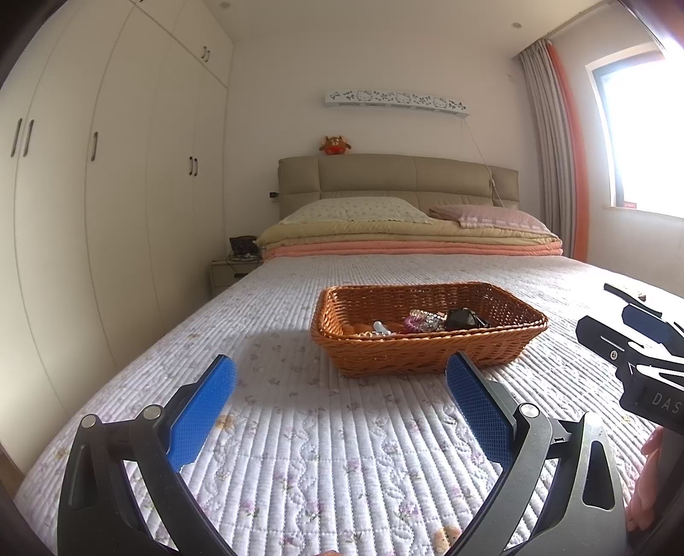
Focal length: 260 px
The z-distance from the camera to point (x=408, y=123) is 1716 millimeters.
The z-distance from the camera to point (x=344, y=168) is 1676 millimeters.
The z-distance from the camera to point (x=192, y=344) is 347 millimeters.
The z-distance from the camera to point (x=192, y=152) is 1343 millimeters.
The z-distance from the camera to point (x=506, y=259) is 1070 millimeters.
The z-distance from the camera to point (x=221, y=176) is 1799 millimeters.
